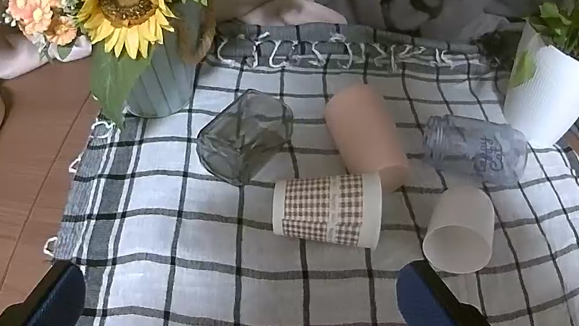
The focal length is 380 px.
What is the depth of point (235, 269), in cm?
33.1
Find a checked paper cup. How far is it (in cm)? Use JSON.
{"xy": [327, 210], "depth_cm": 31.1}
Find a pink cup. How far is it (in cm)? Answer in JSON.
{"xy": [366, 137], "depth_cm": 36.6}
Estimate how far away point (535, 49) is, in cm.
36.7
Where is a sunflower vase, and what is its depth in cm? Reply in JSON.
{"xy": [152, 81], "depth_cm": 42.5}
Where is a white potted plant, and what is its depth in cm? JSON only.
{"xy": [555, 99], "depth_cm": 36.7}
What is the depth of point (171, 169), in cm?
41.4
